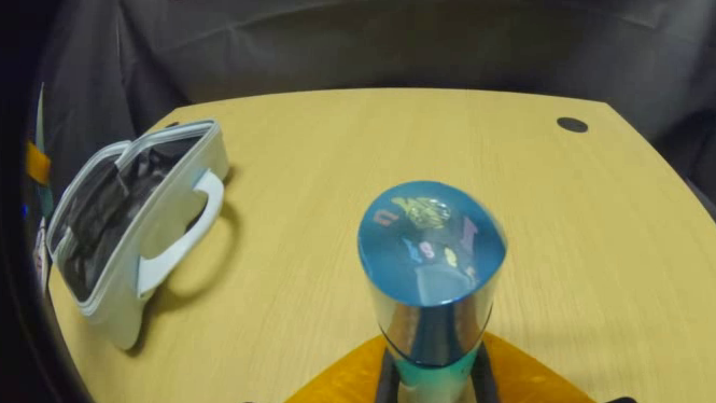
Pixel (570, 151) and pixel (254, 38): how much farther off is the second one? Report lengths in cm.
23.3 cm

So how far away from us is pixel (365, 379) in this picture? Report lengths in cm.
10.4 cm

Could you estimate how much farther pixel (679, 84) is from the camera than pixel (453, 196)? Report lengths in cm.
32.9 cm

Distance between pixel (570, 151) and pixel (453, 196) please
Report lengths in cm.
38.7 cm

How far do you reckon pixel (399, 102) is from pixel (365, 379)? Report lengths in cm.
51.5 cm

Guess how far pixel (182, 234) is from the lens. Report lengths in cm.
29.4 cm

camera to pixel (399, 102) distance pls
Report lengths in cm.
54.5 cm

